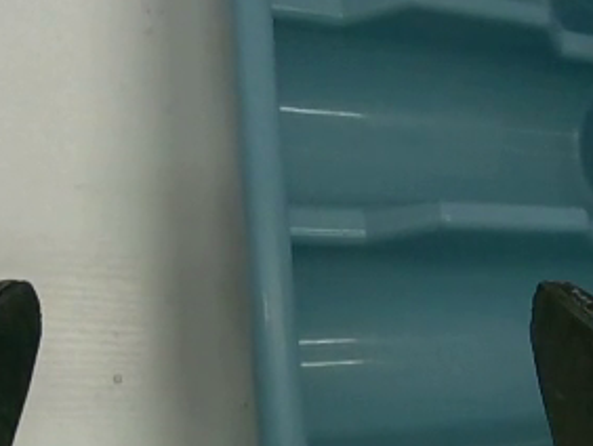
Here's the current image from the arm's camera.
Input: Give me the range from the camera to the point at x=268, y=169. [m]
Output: 0.342 meters
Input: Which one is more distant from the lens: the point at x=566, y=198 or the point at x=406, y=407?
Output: the point at x=566, y=198
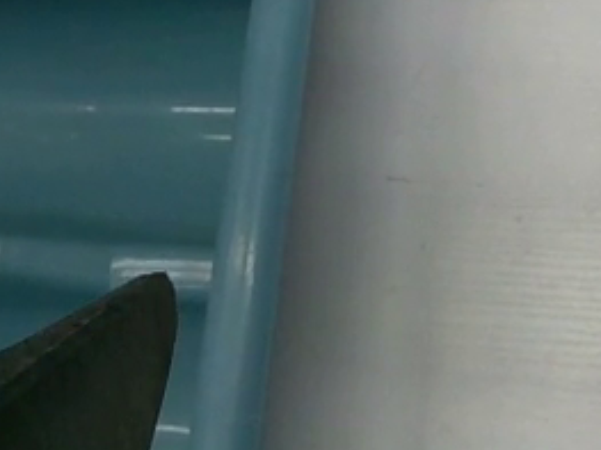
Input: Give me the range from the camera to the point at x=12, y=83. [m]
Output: 0.414 meters
